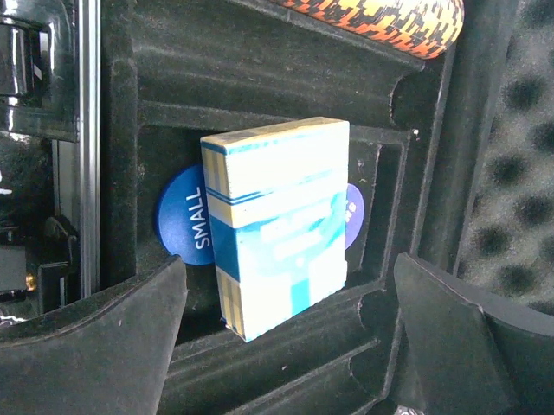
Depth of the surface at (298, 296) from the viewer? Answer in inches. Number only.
7.1
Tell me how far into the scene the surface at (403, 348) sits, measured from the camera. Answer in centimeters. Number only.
26.0
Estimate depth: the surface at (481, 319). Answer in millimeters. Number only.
77
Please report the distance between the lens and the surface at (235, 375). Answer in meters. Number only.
0.208
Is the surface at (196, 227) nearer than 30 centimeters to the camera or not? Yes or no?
Yes.
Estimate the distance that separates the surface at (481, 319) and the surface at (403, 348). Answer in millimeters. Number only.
204
